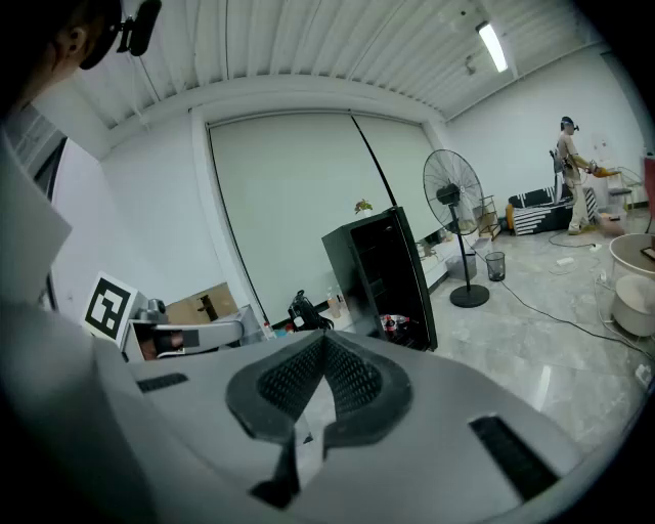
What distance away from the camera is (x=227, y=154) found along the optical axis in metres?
1.157

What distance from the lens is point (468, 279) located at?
1.247 meters

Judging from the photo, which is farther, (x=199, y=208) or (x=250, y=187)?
(x=250, y=187)

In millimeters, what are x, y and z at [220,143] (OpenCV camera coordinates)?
(-1053, -1123, 1128)

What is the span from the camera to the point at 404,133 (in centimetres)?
199.6

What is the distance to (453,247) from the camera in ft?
6.228

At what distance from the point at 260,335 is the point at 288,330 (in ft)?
1.065

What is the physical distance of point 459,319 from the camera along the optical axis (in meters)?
1.074

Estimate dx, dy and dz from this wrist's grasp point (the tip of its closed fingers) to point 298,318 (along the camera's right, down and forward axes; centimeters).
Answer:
(-20.9, 39.8, 97.7)

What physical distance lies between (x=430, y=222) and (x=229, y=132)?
8.939 ft

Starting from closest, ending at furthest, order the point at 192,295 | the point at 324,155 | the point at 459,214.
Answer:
the point at 192,295, the point at 459,214, the point at 324,155

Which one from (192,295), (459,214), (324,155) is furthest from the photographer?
(324,155)

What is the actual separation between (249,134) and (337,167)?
0.990 m

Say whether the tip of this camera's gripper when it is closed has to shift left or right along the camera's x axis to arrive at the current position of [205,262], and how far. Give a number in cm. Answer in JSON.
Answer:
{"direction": "left", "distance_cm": 85.0}

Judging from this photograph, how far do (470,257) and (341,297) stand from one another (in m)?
1.853

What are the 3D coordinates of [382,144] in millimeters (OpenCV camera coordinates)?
(753, -1559, 1783)

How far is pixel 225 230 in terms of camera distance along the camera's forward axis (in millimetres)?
1083

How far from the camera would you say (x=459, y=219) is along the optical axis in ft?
3.888

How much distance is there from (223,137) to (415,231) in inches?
96.38

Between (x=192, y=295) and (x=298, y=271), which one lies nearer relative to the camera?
(x=192, y=295)

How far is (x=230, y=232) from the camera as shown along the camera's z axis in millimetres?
1175

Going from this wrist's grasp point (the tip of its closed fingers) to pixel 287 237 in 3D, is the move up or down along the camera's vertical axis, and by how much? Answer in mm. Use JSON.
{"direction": "up", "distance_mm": 229}

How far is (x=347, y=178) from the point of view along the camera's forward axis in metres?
1.559

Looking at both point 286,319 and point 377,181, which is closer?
point 286,319

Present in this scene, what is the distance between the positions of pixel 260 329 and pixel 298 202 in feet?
3.658

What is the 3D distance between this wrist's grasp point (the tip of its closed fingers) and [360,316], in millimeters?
951

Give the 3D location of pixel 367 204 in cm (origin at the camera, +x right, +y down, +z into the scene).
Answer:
(27.9, -37.2, 101.8)
